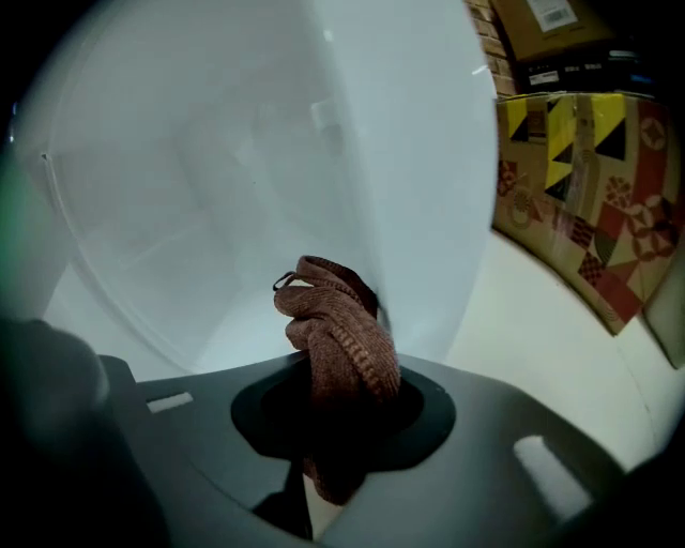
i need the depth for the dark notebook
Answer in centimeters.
no dark notebook visible
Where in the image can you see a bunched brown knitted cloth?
340,341
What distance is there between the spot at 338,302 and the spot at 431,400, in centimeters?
approx. 6.3 cm
